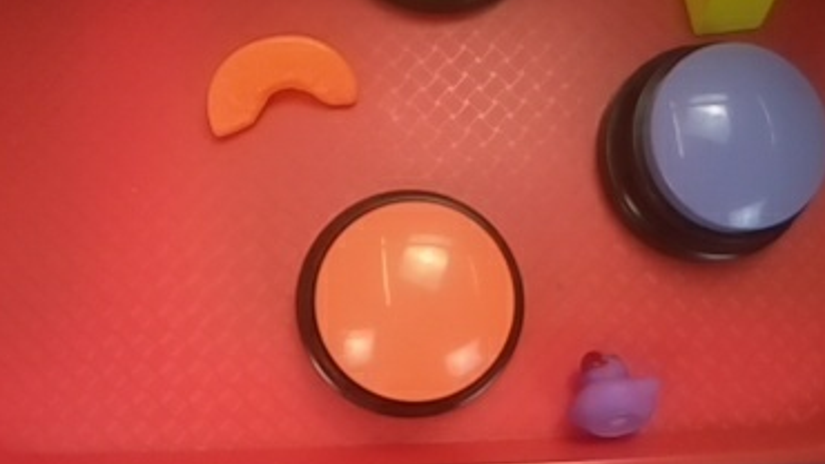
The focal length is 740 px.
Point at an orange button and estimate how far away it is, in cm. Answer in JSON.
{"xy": [411, 304], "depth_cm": 26.4}
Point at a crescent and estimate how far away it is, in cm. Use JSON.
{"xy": [279, 83], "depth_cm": 28.9}
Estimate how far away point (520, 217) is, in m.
0.297
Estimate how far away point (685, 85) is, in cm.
27.1
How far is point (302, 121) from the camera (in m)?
0.297
